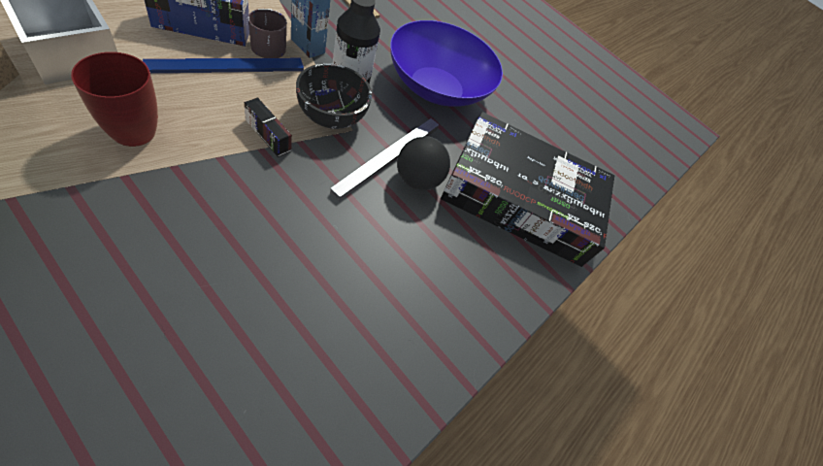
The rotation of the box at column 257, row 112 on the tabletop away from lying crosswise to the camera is 47 degrees.
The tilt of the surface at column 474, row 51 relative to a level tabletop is 57 degrees.
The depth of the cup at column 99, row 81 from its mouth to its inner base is 79 mm.
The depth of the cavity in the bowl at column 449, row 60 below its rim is 51 mm.
